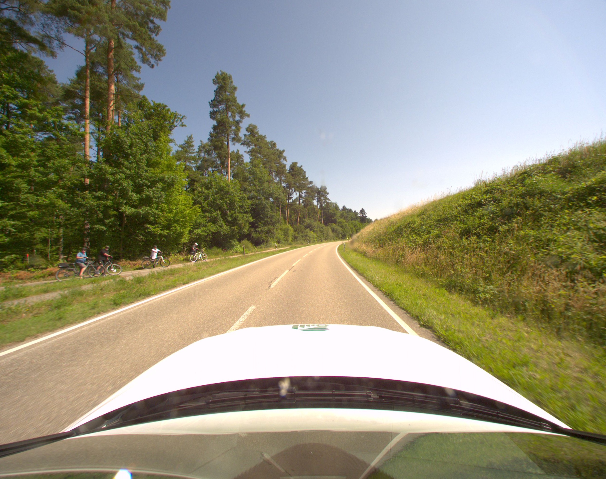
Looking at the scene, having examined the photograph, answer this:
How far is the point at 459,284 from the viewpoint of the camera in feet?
21.4

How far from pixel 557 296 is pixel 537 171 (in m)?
8.45

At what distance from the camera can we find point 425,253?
9987 mm

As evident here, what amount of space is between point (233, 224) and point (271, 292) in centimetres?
2515

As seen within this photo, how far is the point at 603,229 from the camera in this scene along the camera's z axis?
15.9 ft

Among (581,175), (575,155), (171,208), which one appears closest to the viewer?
(581,175)

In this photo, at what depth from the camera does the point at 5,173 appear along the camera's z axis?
12.1 metres

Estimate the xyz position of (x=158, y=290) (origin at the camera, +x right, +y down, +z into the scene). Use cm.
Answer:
(-436, 152, 663)

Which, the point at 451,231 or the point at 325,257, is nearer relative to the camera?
the point at 451,231

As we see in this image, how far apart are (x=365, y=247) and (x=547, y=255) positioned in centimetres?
1546

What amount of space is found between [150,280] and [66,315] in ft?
18.7

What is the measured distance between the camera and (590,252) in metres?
4.55

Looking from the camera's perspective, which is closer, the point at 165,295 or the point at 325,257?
the point at 165,295

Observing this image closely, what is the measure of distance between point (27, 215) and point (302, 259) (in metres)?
16.6

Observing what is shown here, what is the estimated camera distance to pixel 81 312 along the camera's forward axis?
15.2 feet

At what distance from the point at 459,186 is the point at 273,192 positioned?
31638mm

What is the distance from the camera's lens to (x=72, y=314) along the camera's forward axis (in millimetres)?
4417

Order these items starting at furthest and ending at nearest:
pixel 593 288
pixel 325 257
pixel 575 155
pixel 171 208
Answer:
pixel 171 208 → pixel 325 257 → pixel 575 155 → pixel 593 288

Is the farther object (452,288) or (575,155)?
(575,155)

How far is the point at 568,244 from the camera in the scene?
5093 millimetres

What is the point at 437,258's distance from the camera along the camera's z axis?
28.6ft

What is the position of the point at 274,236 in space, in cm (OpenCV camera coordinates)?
(-683, -31, 4676)

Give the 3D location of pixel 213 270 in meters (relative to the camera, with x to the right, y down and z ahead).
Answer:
(-4.30, 1.47, 10.38)
